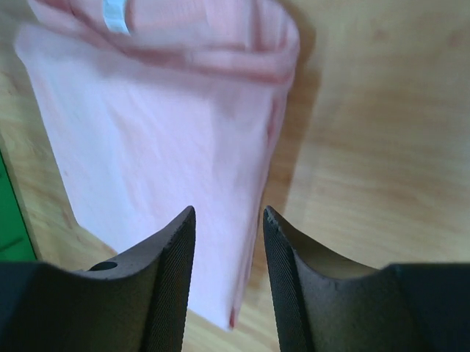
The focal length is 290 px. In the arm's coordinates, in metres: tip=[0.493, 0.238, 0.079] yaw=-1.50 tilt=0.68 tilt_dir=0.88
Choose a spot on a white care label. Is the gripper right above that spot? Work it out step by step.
White care label: at (116, 26)
Spot straight below the gripper: (251, 194)
Gap right in the image ~ -0.123 m
Gap up in the image ~ 0.095 m
Image right, in the arm's axes = (cos(yaw), sin(yaw)) = (cos(-1.50), sin(-1.50)) = (0.071, -0.997)
Image up, in the arm's axes = (-sin(yaw), cos(yaw)) = (0.997, 0.071)
Move = gap right * image right + gap up * image up = -0.123 * (0.071, -0.997) + 0.095 * (0.997, 0.071) = (0.086, 0.129) m
New position = tip + move = (0.493, 0.238) + (0.086, 0.129) = (0.579, 0.367) m
Length of the move = sqrt(0.086**2 + 0.129**2) = 0.155 m
Lined up (within 0.02 m)? 0.155 >= 0.02, so no
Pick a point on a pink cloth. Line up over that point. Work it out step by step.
Pink cloth: at (164, 114)
Spot straight below the gripper: (251, 194)
Gap right in the image ~ -0.058 m
Gap up in the image ~ 0.042 m
Image right, in the arm's axes = (cos(yaw), sin(yaw)) = (cos(-1.50), sin(-1.50)) = (0.071, -0.997)
Image up, in the arm's axes = (-sin(yaw), cos(yaw)) = (0.997, 0.071)
Move = gap right * image right + gap up * image up = -0.058 * (0.071, -0.997) + 0.042 * (0.997, 0.071) = (0.038, 0.061) m
New position = tip + move = (0.493, 0.238) + (0.038, 0.061) = (0.531, 0.299) m
Length of the move = sqrt(0.038**2 + 0.061**2) = 0.072 m
Lined up before moving (within 0.02 m)? 0.072 >= 0.02, so no
